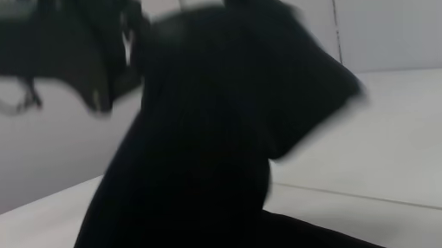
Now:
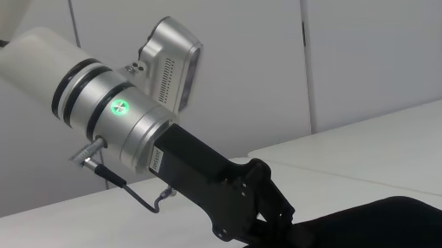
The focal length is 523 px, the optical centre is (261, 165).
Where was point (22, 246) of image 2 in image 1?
out of view
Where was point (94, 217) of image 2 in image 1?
out of view
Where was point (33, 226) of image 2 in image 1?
out of view
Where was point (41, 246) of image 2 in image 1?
out of view
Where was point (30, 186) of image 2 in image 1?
out of view
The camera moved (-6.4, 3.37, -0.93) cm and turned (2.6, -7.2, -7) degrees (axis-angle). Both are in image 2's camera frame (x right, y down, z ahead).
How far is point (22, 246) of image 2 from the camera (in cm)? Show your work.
Same point in image 1: out of view, so can't triangulate
Depth ≈ 60.5 cm
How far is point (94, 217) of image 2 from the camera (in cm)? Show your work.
Same point in image 1: out of view, so can't triangulate
Depth ≈ 68.2 cm
